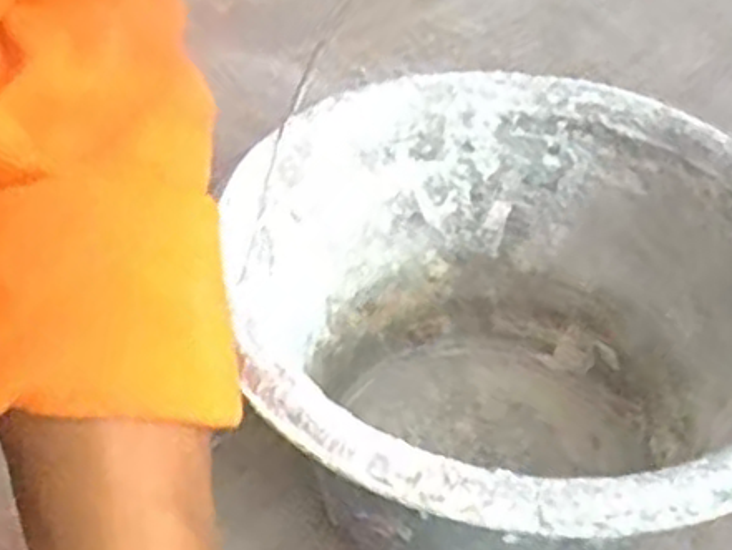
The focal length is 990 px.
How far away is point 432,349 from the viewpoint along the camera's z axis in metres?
0.544

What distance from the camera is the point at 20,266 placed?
0.258 meters

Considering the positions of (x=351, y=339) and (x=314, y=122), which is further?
(x=351, y=339)

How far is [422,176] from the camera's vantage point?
1.606ft

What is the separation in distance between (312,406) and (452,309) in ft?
0.760

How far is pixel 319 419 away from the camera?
0.316m

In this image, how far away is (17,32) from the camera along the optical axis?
0.856 feet

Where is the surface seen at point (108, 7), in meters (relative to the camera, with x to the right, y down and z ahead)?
(-0.068, -0.070, 0.266)

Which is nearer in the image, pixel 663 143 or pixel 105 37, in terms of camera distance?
pixel 105 37

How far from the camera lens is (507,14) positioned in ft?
2.826

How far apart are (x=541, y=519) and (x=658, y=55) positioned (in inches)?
24.55

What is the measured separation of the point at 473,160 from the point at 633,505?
0.233 m

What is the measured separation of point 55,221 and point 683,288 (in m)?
0.304

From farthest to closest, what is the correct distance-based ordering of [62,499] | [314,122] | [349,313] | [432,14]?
[432,14] → [349,313] → [314,122] → [62,499]

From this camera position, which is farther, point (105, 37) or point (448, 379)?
point (448, 379)

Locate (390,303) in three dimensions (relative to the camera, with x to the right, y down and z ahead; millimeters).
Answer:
(13, 15, 514)

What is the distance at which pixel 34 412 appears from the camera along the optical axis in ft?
0.838

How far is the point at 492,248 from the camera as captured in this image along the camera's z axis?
517mm

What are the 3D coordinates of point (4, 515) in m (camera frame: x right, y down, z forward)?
(-0.153, 0.102, 0.416)

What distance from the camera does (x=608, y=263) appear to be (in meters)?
0.492

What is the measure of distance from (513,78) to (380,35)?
1.282 ft

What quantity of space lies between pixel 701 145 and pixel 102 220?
0.961 ft

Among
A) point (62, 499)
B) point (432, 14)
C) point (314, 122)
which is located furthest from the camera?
point (432, 14)
